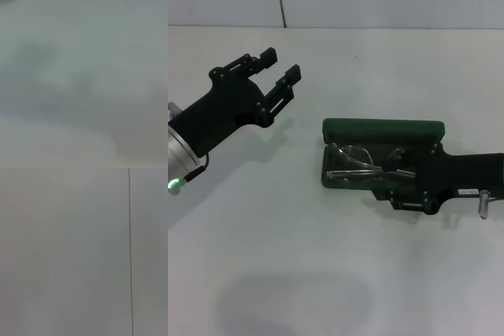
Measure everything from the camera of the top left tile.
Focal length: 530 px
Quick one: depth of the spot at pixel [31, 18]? Close to 0.591 m.
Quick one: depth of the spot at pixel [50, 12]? Close to 0.608 m.
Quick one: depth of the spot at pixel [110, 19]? Close to 0.584 m.
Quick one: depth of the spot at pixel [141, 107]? Close to 0.415 m.
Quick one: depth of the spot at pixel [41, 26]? Close to 0.569 m.
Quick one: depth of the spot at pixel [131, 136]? Close to 0.380 m.
